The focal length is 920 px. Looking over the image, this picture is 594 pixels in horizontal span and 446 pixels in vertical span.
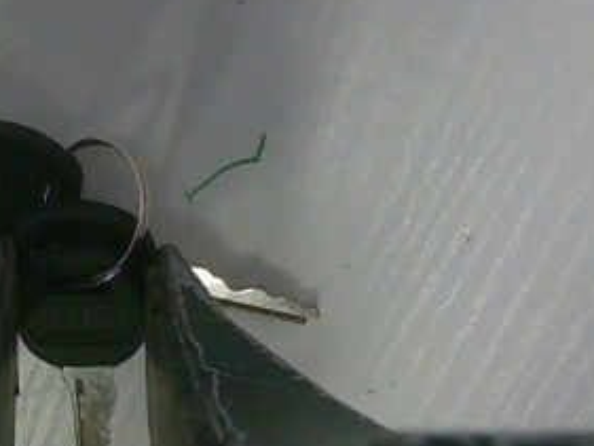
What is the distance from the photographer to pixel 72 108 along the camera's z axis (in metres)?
0.146

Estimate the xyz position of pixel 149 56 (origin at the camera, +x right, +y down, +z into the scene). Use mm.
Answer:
(-24, -27, 145)

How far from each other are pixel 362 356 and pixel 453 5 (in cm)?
6.4

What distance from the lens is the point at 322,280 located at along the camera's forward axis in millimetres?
166

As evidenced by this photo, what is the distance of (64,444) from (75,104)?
2.64 inches

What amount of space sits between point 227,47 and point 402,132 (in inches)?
1.28

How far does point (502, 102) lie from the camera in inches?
6.21

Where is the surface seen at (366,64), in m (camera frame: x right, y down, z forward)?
(0.011, -0.026, 0.151)

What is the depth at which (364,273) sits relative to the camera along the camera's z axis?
0.166 m

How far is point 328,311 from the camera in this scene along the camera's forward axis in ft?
0.552

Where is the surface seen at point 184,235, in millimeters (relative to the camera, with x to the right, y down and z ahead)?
(-20, 2, 158)

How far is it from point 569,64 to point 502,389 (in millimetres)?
60

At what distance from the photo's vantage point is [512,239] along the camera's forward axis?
0.551 feet

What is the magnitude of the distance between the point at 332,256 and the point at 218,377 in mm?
74

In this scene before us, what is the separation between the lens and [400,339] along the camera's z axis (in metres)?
0.173

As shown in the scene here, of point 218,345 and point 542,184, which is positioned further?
point 542,184

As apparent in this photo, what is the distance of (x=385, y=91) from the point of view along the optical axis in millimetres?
154

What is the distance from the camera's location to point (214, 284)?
0.531 ft

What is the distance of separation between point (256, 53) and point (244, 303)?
0.146ft
